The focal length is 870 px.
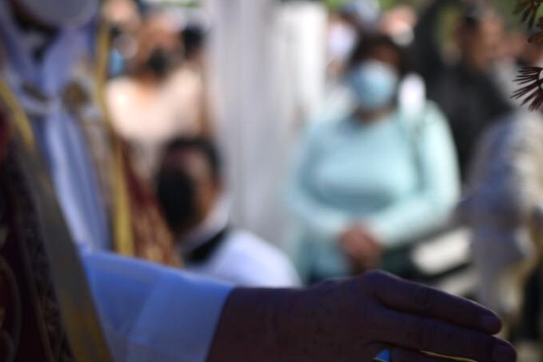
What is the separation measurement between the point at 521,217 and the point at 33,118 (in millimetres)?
2796

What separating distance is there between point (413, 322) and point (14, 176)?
0.68 metres

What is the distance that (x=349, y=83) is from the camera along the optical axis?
4632mm

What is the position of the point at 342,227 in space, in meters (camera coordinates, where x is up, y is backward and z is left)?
(-0.22, -4.32, -0.33)

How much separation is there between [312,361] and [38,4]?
0.91 meters

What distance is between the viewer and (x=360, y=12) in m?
6.81

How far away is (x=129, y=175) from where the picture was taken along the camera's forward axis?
1.89 meters

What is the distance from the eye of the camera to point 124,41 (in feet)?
22.9

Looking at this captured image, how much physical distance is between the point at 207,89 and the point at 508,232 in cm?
182

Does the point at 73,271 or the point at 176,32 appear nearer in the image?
the point at 73,271

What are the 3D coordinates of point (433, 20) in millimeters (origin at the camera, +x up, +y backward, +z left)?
(922, -5079, -916)

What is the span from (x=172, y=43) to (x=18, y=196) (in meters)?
4.41

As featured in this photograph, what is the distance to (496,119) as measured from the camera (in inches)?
179

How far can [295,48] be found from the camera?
493 centimetres

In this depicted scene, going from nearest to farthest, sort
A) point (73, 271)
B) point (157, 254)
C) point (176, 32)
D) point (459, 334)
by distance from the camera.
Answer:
1. point (459, 334)
2. point (73, 271)
3. point (157, 254)
4. point (176, 32)

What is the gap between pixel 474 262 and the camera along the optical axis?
432 centimetres

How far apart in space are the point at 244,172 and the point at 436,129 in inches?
43.5

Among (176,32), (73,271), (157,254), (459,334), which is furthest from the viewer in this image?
(176,32)

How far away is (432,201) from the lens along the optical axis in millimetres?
4407

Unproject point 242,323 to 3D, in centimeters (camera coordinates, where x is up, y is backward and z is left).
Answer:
(-20, -124, 4)

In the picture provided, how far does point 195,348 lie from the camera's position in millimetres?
1268
